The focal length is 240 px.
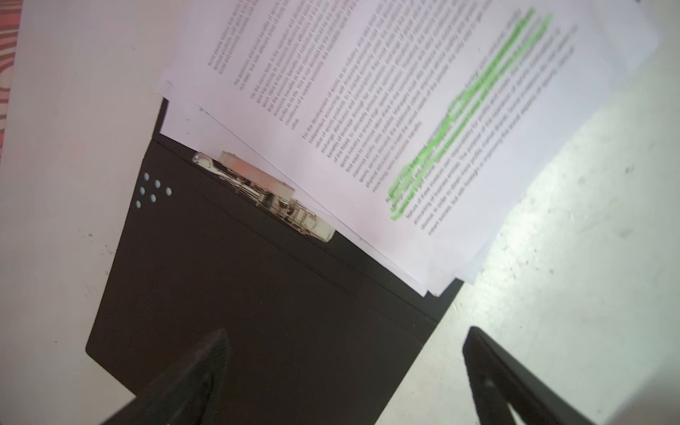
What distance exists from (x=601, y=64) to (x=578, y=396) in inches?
8.22

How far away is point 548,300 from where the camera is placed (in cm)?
16.7

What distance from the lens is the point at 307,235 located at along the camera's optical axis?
20.2 centimetres

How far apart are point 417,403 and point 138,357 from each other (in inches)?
11.54

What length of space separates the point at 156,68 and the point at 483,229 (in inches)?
12.46

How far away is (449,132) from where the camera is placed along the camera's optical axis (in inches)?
6.70

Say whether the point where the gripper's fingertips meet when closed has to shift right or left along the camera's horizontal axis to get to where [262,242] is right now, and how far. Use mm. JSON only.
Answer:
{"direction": "left", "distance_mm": 70}

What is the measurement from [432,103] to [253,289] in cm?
20.8

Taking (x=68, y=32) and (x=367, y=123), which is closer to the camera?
(x=367, y=123)

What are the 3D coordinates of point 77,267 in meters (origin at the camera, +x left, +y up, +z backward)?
(0.307, -0.064, -0.275)

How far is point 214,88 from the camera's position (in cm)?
21.1

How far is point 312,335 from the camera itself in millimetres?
209

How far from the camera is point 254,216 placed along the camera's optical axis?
21.3 cm

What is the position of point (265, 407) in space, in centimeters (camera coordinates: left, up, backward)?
(7.3, -17.7, -22.8)

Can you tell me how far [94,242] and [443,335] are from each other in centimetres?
36.9

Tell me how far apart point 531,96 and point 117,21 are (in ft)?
1.209

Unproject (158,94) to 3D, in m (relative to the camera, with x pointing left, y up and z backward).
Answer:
(0.176, 0.103, -0.228)

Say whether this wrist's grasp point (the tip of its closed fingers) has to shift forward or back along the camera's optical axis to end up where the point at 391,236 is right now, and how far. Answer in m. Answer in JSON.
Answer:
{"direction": "forward", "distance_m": 0.091}

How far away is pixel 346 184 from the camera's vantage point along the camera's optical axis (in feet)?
0.624

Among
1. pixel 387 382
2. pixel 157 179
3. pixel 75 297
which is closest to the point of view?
pixel 387 382

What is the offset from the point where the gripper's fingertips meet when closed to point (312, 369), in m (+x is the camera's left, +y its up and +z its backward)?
(0.025, -0.083, -0.118)

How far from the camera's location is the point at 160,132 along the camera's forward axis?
225mm

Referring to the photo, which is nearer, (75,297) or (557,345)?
(557,345)

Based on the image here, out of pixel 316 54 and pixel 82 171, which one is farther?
pixel 82 171

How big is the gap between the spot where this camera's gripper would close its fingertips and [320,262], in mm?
109

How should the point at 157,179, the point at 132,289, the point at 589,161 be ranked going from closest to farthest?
the point at 589,161 → the point at 157,179 → the point at 132,289

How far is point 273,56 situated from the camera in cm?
19.6
